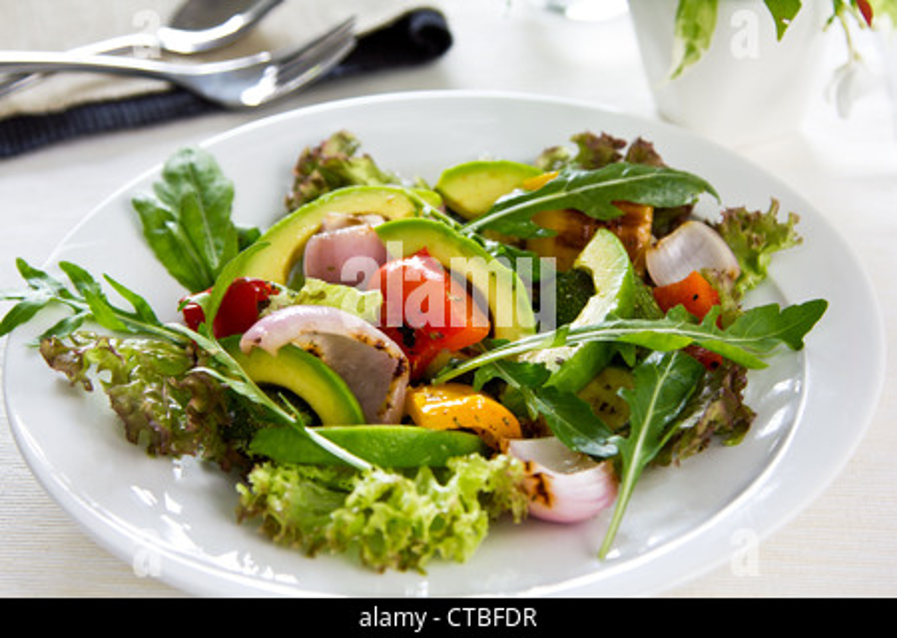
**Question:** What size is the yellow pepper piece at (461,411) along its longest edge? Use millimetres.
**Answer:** 38 mm.

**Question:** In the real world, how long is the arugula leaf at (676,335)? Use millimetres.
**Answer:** 126 mm.

